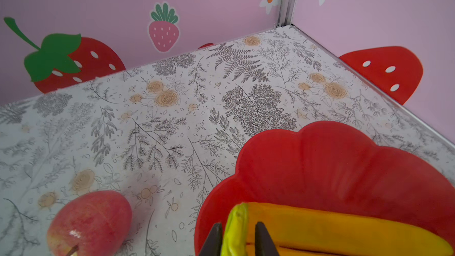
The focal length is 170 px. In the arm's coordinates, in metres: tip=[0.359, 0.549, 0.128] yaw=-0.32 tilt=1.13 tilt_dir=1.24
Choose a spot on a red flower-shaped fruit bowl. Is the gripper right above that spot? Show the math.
Red flower-shaped fruit bowl: pixel (321, 167)
Spot straight below the gripper: (236, 232)
Offset right in the picture ≈ 0.107 m
Offset up in the picture ≈ 0.081 m
Picture right, in the arm's axes = (cos(yaw), sin(yaw)) = (cos(-0.32), sin(-0.32)) = (0.949, -0.315)
Picture up, in the arm's axes = (-sin(yaw), cos(yaw)) = (0.315, 0.949)
Move = offset right · picture right + offset up · picture up = 0.107 · (0.949, -0.315) + 0.081 · (0.315, 0.949) = (0.127, 0.043) m
Goal = tip + move = (0.359, 0.549) + (0.127, 0.043) = (0.486, 0.592) m
Distance to move = √(0.127² + 0.043²) = 0.134 m
Lined up (within 0.02 m)? 0.134 ≥ 0.02, so no
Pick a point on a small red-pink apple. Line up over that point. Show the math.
Small red-pink apple: pixel (92, 222)
Spot straight below the gripper: (236, 232)
Offset right in the picture ≈ -0.120 m
Offset up in the picture ≈ 0.016 m
Picture right, in the arm's axes = (cos(yaw), sin(yaw)) = (cos(-0.32), sin(-0.32)) = (0.949, -0.315)
Picture up, in the arm's axes = (-sin(yaw), cos(yaw)) = (0.315, 0.949)
Move = offset right · picture right + offset up · picture up = -0.120 · (0.949, -0.315) + 0.016 · (0.315, 0.949) = (-0.109, 0.053) m
Goal = tip + move = (0.359, 0.549) + (-0.109, 0.053) = (0.250, 0.602) m
Distance to move = √((-0.109)² + 0.053²) = 0.121 m
Lined up before moving (within 0.02 m)? 0.121 ≥ 0.02, so no
